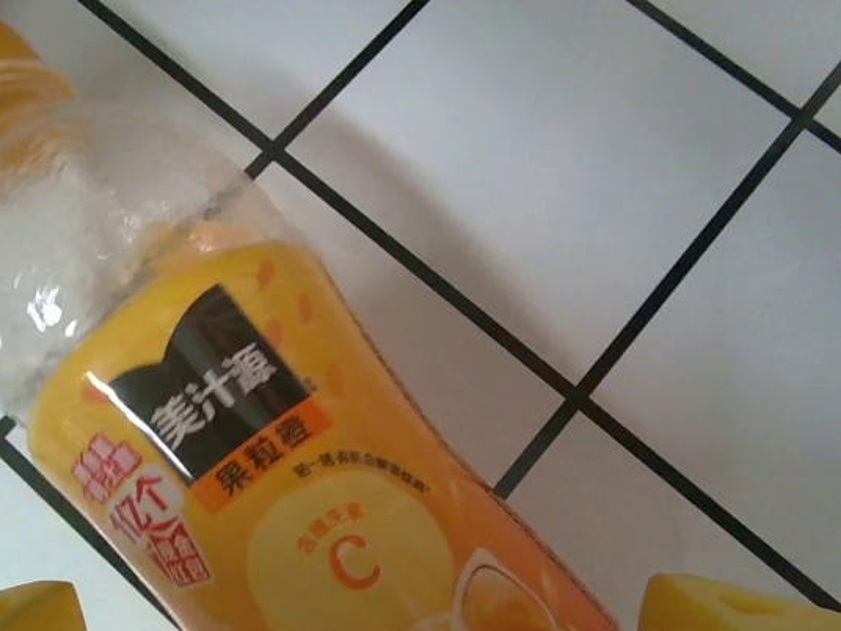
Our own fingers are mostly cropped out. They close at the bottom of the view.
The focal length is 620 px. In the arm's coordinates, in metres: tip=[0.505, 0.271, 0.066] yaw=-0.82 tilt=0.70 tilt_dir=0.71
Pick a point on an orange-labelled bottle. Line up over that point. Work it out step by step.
Orange-labelled bottle: at (251, 473)
Where the gripper would land: (360, 612)
Gap right in the picture ≈ -0.016 m
Gap up in the picture ≈ 0.020 m
Picture right, in the arm's axes = (cos(yaw), sin(yaw)) = (cos(-0.82), sin(-0.82)) = (0.682, -0.731)
Picture up, in the arm's axes = (-sin(yaw), cos(yaw)) = (0.731, 0.682)
Move = gap right * picture right + gap up * picture up = -0.016 * (0.682, -0.731) + 0.020 * (0.731, 0.682) = (0.004, 0.025) m
Target = tip + move = (0.505, 0.271) + (0.004, 0.025) = (0.509, 0.296) m
Distance to move = sqrt(0.004^2 + 0.025^2) = 0.025 m
Already lined up (within 0.02 m)? 0.025 >= 0.02, so no
